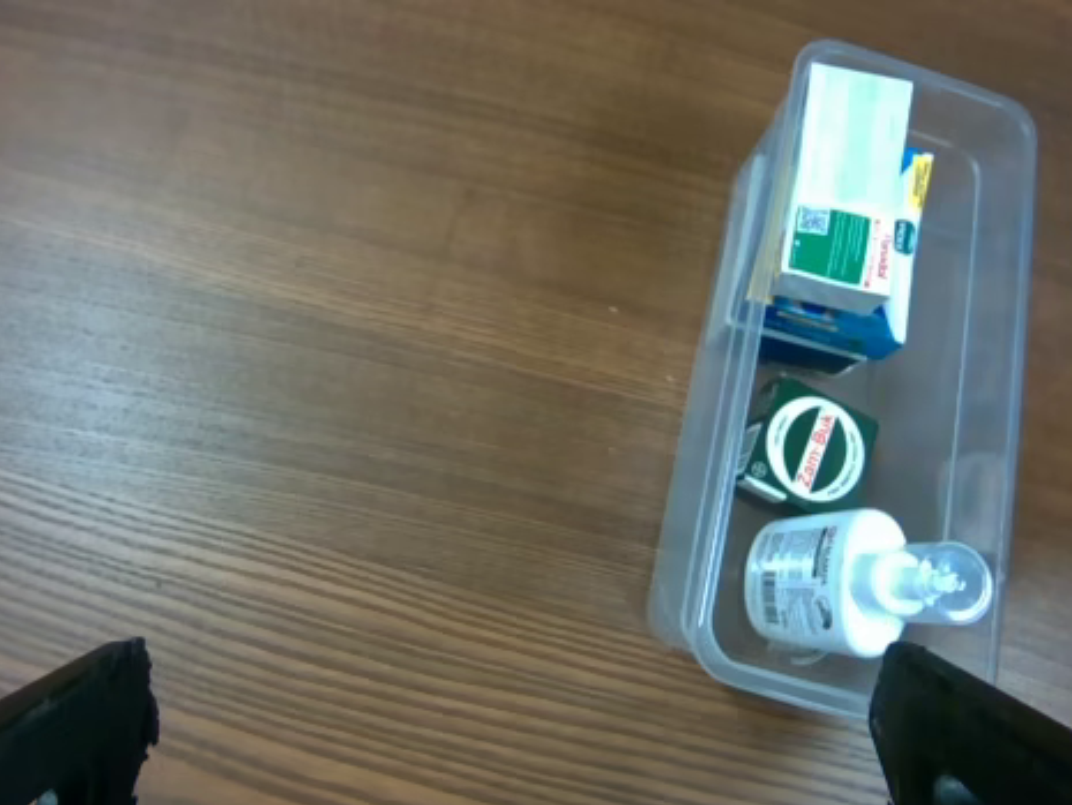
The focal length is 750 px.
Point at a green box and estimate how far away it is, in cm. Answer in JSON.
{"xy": [810, 437], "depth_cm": 39.7}
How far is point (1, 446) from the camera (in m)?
0.37
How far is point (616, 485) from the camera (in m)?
0.41
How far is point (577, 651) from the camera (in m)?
0.39
